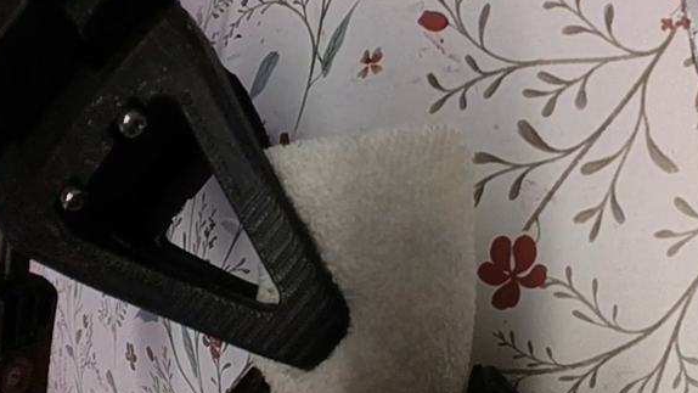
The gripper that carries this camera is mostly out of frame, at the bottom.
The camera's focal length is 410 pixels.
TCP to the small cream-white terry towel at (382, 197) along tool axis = 9 mm.
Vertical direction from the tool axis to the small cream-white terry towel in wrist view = Up.
